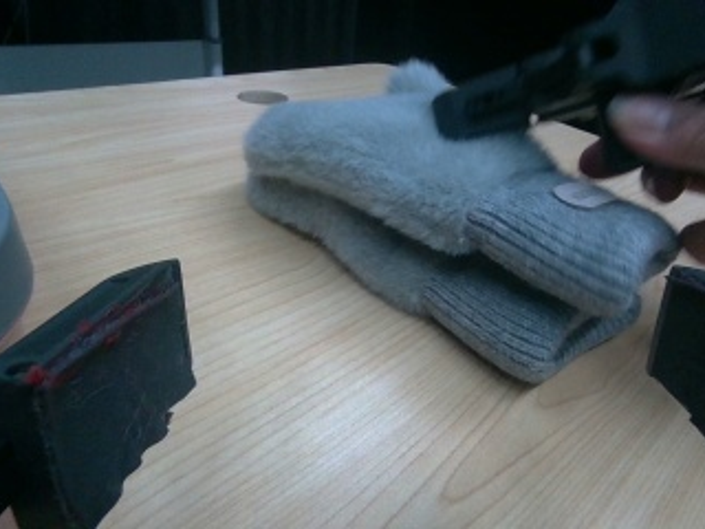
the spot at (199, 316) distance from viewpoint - 0.209 m
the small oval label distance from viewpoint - 0.176 m
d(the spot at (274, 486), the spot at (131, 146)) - 0.293 m
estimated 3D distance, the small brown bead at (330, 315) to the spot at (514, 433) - small brown bead not found
